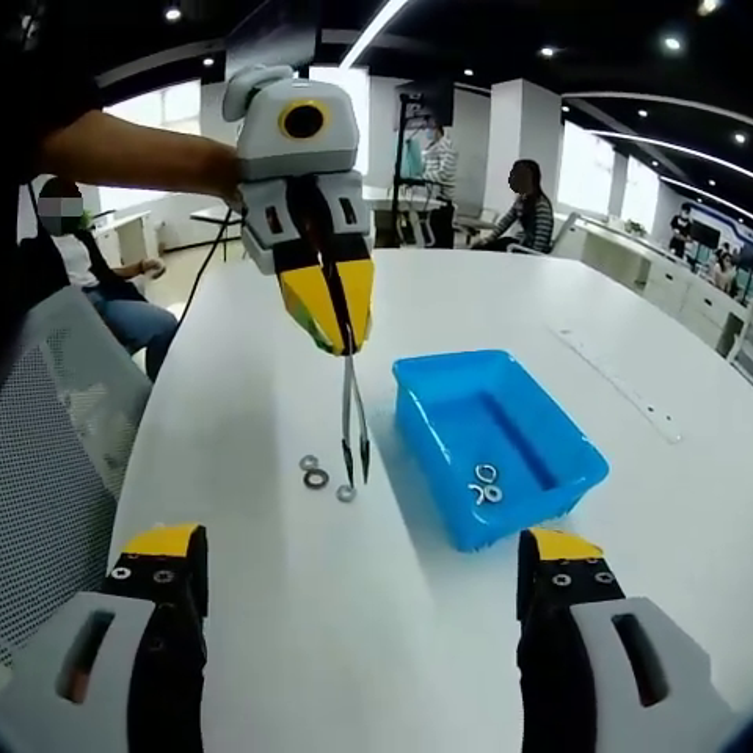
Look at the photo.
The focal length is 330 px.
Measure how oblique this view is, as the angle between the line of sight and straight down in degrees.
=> Approx. 54 deg.
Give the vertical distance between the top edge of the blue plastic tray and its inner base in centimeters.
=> Approx. 5.0 cm.
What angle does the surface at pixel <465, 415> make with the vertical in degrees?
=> Approx. 88 deg.
